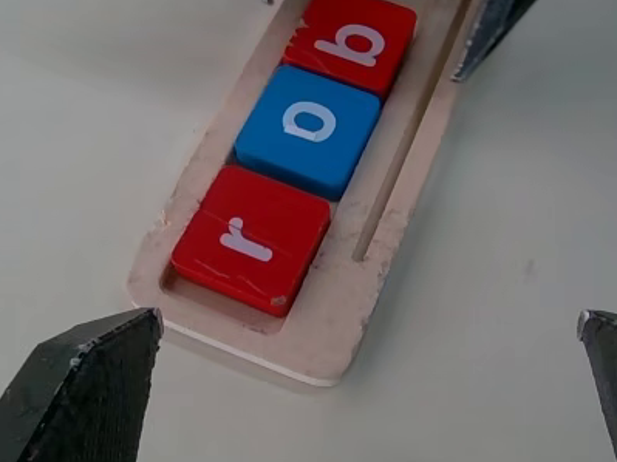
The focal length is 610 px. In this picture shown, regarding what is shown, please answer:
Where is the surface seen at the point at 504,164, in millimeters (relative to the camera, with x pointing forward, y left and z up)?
(170, -54, 18)

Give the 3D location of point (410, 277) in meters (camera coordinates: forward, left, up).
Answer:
(0.155, -0.026, -0.012)

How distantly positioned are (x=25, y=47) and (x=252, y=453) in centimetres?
13.7

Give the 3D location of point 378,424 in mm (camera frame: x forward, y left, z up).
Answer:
(138, -16, -45)

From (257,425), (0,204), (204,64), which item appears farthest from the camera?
(204,64)

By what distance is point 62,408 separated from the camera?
0.066 metres

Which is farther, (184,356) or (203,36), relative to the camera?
(203,36)

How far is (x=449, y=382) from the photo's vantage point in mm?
143

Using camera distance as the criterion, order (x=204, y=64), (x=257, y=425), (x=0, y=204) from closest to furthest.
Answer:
1. (x=257, y=425)
2. (x=0, y=204)
3. (x=204, y=64)

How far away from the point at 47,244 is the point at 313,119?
77 mm

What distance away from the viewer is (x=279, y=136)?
0.163 metres

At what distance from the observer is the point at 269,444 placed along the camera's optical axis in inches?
5.36

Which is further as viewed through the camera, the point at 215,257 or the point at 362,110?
the point at 362,110

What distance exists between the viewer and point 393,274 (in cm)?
15.6

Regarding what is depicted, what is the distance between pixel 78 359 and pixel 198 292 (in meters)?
0.075

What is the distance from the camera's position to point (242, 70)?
0.185m

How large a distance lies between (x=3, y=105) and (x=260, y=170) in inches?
3.06

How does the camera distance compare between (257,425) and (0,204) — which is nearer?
(257,425)

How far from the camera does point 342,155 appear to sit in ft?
0.528

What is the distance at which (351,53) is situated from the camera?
0.175 meters

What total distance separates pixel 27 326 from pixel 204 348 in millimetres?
44

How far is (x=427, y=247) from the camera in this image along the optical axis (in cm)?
15.9

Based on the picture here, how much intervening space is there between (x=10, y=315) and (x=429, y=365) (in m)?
0.104
